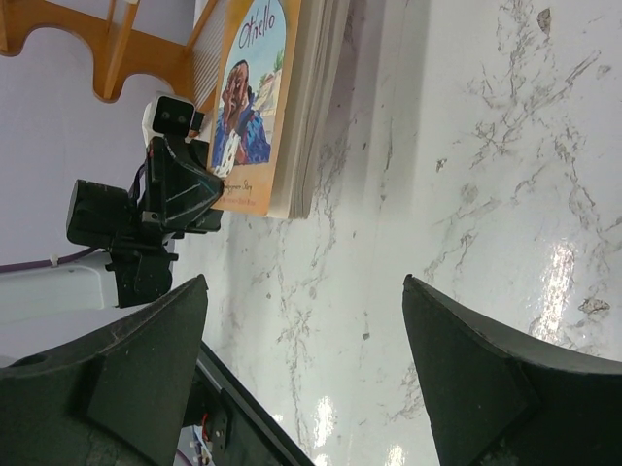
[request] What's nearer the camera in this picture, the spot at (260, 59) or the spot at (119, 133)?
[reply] The closer one is the spot at (260, 59).
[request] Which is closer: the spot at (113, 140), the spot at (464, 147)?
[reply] The spot at (464, 147) sits closer.
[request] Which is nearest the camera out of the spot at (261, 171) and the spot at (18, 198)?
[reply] It's the spot at (261, 171).
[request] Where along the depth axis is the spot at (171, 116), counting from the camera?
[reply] The depth is 16.3in.
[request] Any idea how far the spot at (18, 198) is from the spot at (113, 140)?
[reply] approx 7.7in
